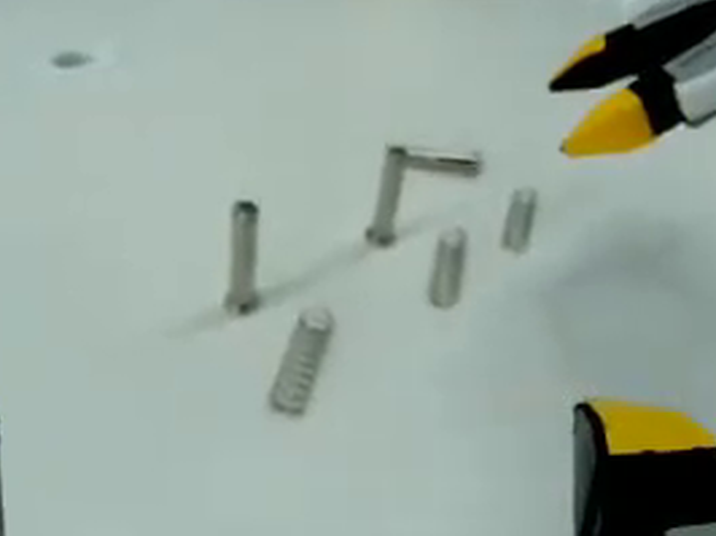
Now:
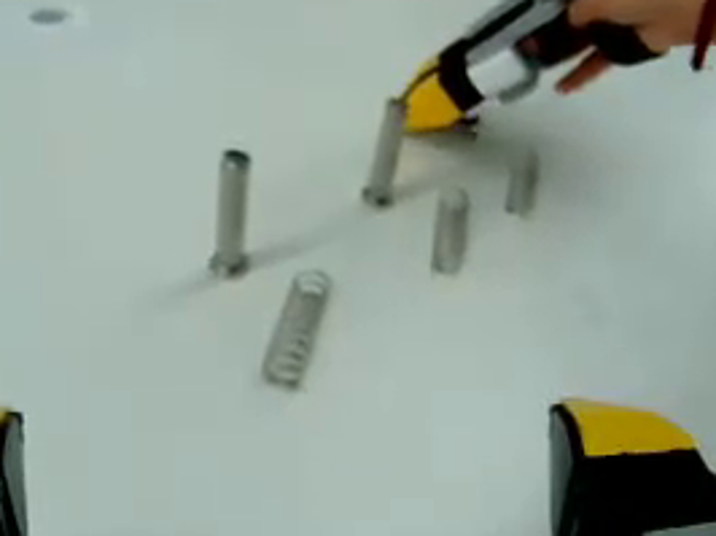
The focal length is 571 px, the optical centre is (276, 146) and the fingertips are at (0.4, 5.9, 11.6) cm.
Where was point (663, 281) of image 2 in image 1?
[657, 310]
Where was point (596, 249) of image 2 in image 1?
[593, 281]
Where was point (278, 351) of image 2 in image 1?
[285, 382]
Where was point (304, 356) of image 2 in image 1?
[309, 386]
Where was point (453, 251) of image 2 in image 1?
[451, 286]
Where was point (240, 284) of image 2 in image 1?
[250, 320]
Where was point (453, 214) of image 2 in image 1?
[451, 251]
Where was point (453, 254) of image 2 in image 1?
[451, 288]
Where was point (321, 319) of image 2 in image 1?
[325, 351]
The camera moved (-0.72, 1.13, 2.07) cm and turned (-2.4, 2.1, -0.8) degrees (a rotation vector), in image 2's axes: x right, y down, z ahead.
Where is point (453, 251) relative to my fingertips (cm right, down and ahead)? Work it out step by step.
Match in image 1: (451, 286)
Lens distortion: small
Without the rotation = (451, 286) rotated by (2.4, -2.1, 0.8) degrees = (425, 262)
Disparity in x = 425 - 453 = -28 px
Pixels from centre = 425 - 276 = 149 px
Depth = (focal length * move right - pixels from centre * move ahead) / disparity = (571 * (-0.72) - 149 * 2.07) / (-28) = (-411.12 - 308.43) / (-28) = -719.55 / (-28) = 25.7 cm
Right of the camera ~ 8.3 cm
Down from the camera ~ 5.0 cm
From the fingertips = (right, down, depth) - fingertips = (8.3, 5.0, 25.7) - (0.4, 5.9, 11.6) = (7.9, -0.9, 14.1) cm
Would the fingertips close on that exact spot? no
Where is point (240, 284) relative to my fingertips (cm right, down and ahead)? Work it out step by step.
Match in image 1: (250, 320)
Lens distortion: small
Without the rotation = (250, 320) rotated by (2.4, -2.1, 0.8) degrees = (227, 294)
Disparity in x = 227 - 240 = -13 px
Pixels from centre = 227 - 276 = -49 px
Depth = (focal length * move right - pixels from centre * move ahead) / disparity = (571 * (-0.72) - (-49) * 2.07) / (-13) = (-411.12 - (-101.43)) / (-13) = -309.69 / (-13) = 23.8 cm
Right of the camera = (x - centre x) * depth / focal length = (240 - 276) * 23.8 / 571 = -1.5 cm
Down from the camera = (y - centre y) * depth / focal length = (284 - 146) * 23.8 / 571 = 5.8 cm
From the fingertips = (right, down, depth) - fingertips = (-1.5, 5.8, 23.8) - (0.4, 5.9, 11.6) = (-1.9, -0.1, 12.2) cm
Would the fingertips close on that exact spot? no
